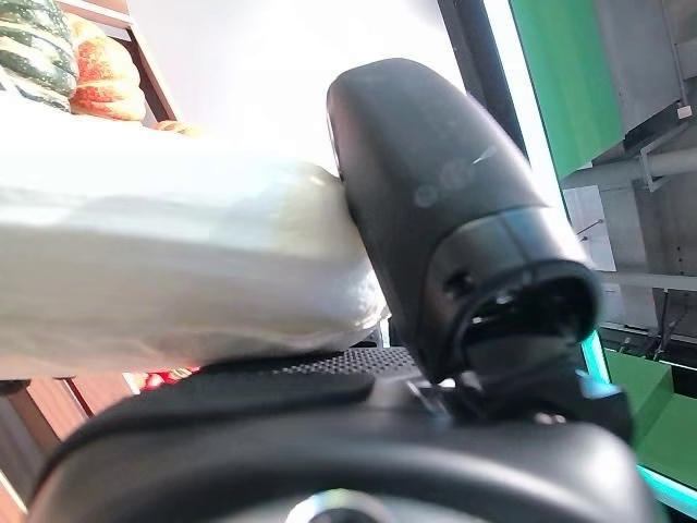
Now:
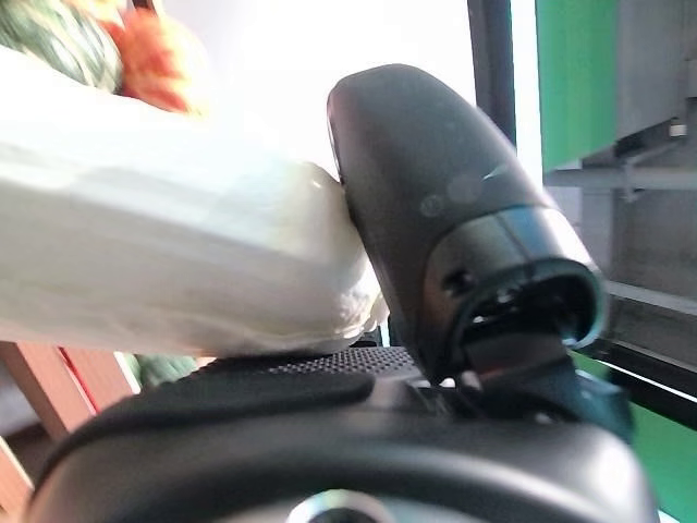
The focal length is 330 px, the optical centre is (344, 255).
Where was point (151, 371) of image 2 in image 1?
hidden
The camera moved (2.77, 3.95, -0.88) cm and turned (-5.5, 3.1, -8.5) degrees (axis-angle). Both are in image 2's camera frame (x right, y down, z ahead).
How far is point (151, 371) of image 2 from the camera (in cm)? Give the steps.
In image 1: hidden, so can't triangulate
Depth ≈ 53.1 cm
